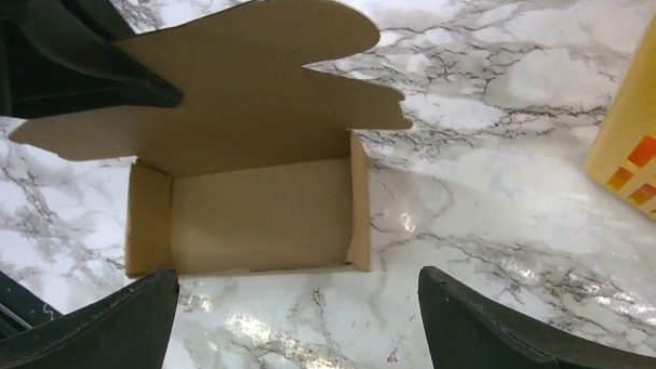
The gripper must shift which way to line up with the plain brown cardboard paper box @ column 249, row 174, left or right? left
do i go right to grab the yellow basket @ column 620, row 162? yes
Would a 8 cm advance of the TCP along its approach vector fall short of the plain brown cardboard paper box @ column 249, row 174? yes
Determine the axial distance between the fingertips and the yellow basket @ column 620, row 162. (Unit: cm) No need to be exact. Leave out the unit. 8
